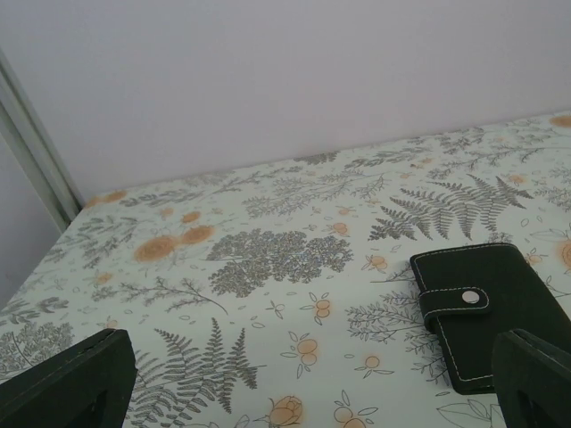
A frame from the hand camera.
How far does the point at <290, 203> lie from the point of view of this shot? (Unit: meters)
Around 0.403 meters
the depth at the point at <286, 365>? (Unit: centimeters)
Around 24.0 centimeters
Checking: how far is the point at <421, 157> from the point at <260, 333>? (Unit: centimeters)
Around 28.6 centimeters
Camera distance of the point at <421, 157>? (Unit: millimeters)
Around 437 millimeters
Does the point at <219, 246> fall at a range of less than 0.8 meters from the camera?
Yes
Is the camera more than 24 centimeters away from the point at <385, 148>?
Yes
